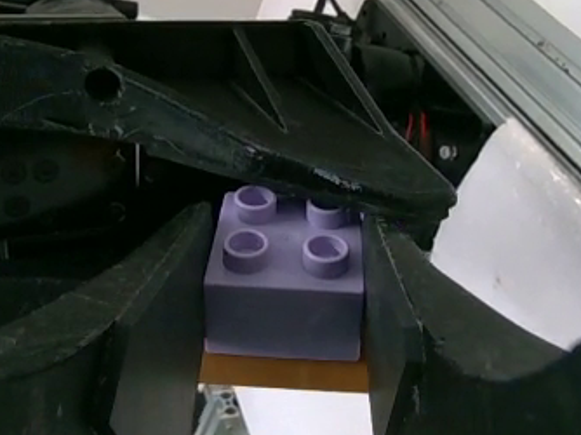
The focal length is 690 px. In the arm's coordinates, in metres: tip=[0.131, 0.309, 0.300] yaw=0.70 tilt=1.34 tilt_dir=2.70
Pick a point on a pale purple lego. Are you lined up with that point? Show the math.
Pale purple lego: pixel (284, 277)
Going straight down, the gripper lands at: (285, 220)
Offset right in the picture ≈ 0.015 m
Offset up in the picture ≈ -0.013 m
Picture right, in the arm's axes = (cos(yaw), sin(yaw)) = (cos(0.70), sin(0.70)) = (0.765, 0.644)
Picture up, in the arm's axes = (-sin(yaw), cos(yaw)) = (-0.644, 0.765)
Move = offset right * picture right + offset up * picture up = 0.015 * (0.765, 0.644) + (-0.013) * (-0.644, 0.765) = (0.020, 0.000) m
Goal = tip + move = (0.131, 0.309) + (0.020, 0.000) = (0.151, 0.309) m
Distance to move = sqrt(0.020^2 + 0.000^2) = 0.02000 m
Lined up (within 0.02 m)? 0.02000 >= 0.02, so no
